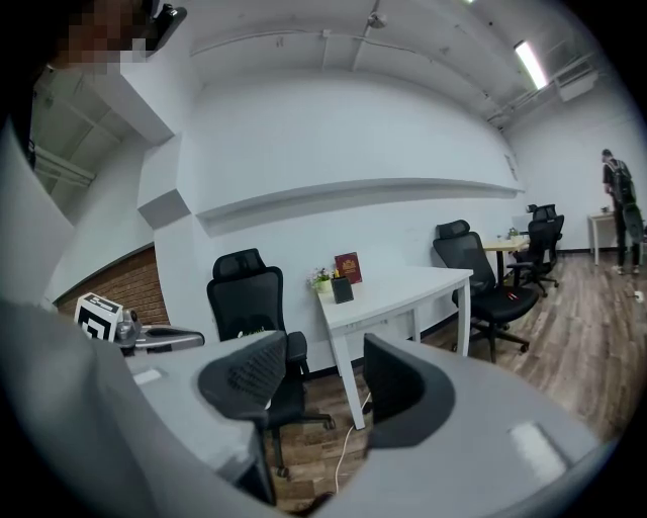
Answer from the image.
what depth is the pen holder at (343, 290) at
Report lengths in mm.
722mm

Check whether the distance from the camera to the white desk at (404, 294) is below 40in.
Yes

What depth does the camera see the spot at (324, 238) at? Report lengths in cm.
114.4cm

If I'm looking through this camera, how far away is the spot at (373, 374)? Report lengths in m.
0.086m

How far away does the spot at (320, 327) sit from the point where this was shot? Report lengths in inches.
44.3in

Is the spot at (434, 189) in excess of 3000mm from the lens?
No

